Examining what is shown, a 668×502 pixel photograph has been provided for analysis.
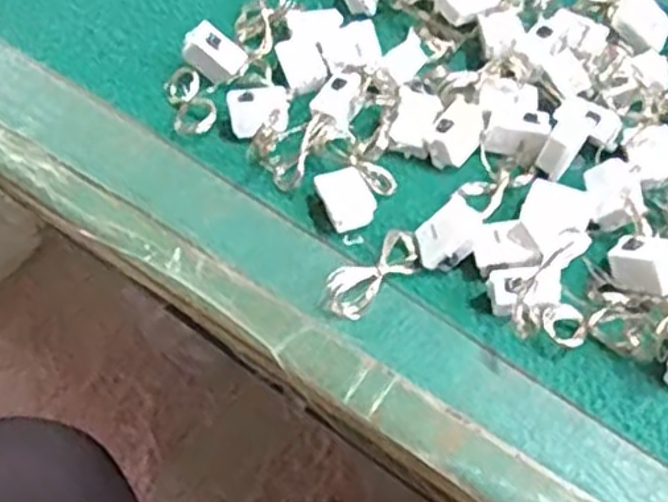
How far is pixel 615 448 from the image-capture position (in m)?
0.305

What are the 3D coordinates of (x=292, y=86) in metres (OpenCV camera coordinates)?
(-0.020, -0.079, 0.411)

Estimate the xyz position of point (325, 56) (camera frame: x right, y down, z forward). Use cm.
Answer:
(-0.4, -9.6, 41.7)

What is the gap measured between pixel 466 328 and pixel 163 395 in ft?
2.234

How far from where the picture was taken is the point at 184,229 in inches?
14.99

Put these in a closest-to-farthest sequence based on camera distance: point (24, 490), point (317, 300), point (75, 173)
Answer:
point (317, 300)
point (75, 173)
point (24, 490)

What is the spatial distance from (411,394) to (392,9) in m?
0.216

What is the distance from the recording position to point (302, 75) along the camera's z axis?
0.415m

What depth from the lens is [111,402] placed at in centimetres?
96.6

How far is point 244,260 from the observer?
0.369 meters

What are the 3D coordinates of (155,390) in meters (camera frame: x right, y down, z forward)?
(-0.204, 0.159, 0.966)

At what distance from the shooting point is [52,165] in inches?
16.14

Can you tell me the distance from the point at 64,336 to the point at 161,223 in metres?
0.701

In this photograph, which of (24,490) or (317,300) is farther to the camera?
(24,490)

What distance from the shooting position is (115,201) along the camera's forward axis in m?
0.393

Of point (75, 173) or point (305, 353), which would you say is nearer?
point (305, 353)

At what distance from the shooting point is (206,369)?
3.163 feet

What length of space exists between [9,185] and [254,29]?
0.144 m

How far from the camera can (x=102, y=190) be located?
0.398 m

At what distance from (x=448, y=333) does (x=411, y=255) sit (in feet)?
0.125

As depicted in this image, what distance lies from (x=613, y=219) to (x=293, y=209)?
0.139 metres

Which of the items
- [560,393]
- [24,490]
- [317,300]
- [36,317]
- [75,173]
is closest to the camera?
[560,393]

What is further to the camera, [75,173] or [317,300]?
[75,173]
